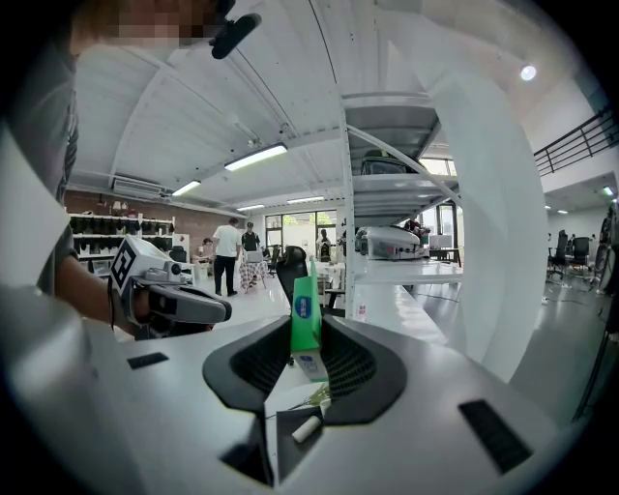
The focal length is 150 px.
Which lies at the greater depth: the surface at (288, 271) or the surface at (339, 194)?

surface at (339, 194)

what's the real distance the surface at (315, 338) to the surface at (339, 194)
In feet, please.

16.0

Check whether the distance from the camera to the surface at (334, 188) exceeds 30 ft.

No

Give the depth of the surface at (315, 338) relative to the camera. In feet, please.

0.3

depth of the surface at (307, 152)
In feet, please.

8.5

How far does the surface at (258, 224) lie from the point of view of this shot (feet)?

15.9

